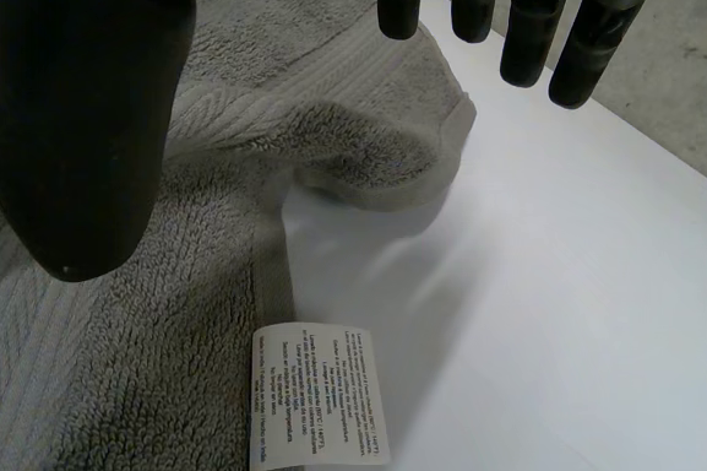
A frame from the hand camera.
<question>will need to grip the white label, how wide is it</question>
<answer>roughly 44 mm</answer>
<question>Determine whether the white label or the towel is closer to the camera.</question>
<answer>the towel</answer>
